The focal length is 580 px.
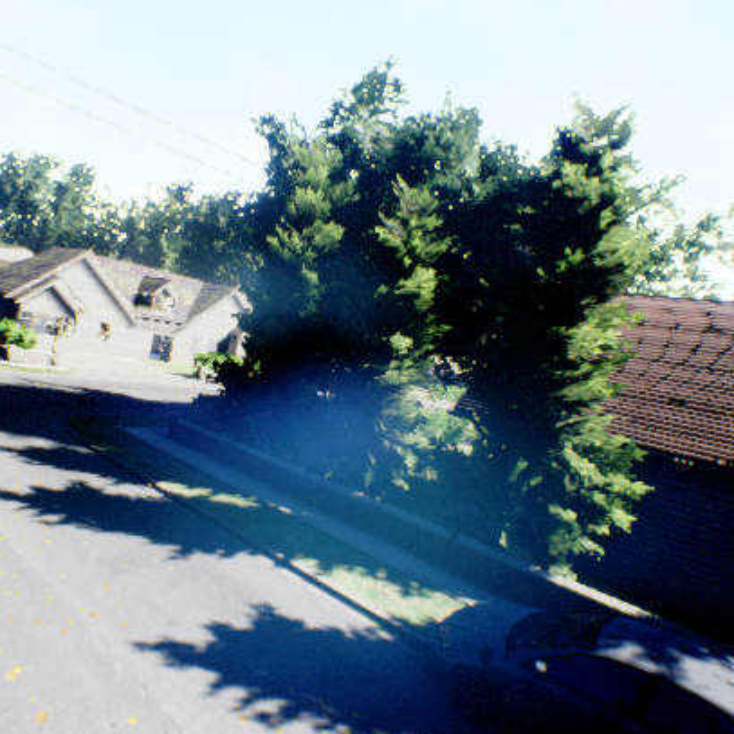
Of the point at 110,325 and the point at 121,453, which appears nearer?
the point at 121,453

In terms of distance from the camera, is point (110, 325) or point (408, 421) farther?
point (110, 325)

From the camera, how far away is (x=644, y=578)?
14.8 metres

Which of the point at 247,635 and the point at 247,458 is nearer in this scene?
the point at 247,635

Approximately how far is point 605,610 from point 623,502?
227 centimetres

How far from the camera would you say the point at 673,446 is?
14.6 metres

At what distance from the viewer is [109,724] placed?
6.01 metres

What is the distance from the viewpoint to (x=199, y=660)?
7555mm

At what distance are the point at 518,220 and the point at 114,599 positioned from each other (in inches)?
450

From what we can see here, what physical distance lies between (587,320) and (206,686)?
10997 millimetres

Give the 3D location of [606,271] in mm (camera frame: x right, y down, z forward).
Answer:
(4914, -2022, 12947)

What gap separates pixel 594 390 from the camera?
12.7 metres

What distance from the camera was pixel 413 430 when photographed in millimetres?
16204

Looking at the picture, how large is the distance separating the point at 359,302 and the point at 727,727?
12.3 metres

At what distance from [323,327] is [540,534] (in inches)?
351

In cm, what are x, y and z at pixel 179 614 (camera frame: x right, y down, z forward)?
(-290, 378, 857)

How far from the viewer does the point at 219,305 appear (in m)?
52.0

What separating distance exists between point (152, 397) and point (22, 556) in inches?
766

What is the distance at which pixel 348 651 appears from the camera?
882 centimetres

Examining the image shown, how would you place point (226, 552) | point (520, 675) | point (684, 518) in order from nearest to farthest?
point (520, 675) < point (226, 552) < point (684, 518)

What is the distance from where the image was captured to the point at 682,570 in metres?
14.4

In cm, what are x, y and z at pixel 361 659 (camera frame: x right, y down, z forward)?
(-14, 433, 872)

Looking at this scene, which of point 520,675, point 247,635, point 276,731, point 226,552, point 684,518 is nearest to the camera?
point 276,731
